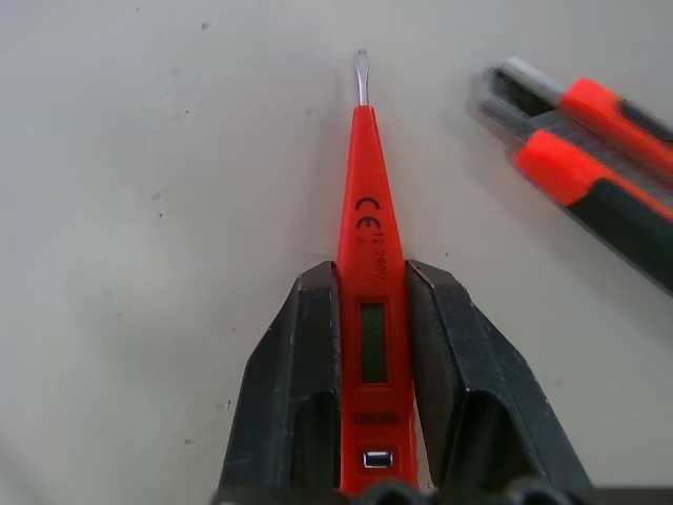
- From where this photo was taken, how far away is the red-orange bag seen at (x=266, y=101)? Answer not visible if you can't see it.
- not visible
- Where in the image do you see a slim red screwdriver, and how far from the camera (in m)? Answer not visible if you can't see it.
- (x=367, y=317), 0.087 m
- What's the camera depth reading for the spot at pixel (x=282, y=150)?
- Roughly 0.109 m
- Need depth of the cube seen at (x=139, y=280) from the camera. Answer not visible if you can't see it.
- not visible
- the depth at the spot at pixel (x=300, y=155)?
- Roughly 0.108 m
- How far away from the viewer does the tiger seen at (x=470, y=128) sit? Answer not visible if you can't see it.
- not visible
